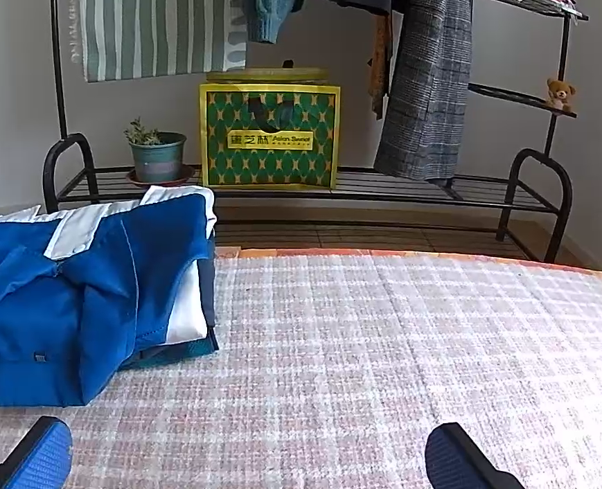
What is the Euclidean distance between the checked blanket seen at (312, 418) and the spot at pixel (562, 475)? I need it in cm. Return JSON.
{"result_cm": 23.6}
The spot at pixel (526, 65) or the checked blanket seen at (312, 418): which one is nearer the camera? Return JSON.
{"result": "checked blanket seen at (312, 418)"}
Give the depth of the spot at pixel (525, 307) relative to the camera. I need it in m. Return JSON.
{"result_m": 0.523}
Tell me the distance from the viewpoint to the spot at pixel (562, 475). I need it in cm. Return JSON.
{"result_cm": 28.0}
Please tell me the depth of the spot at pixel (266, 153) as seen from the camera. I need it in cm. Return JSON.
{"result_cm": 101.2}
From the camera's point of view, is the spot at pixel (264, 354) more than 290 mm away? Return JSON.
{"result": true}
